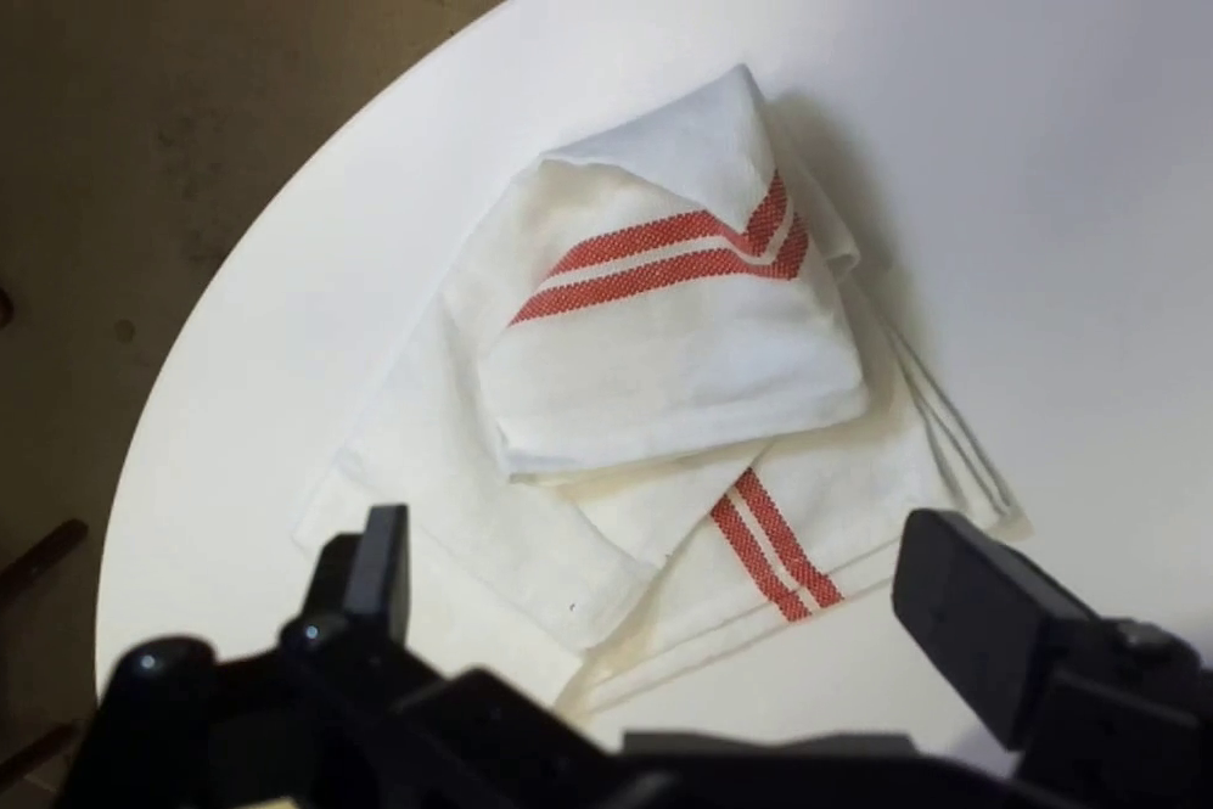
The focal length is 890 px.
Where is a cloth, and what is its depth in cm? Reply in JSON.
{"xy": [629, 372], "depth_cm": 33.6}
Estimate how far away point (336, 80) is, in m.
1.222
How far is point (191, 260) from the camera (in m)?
1.385
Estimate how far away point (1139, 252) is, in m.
0.298
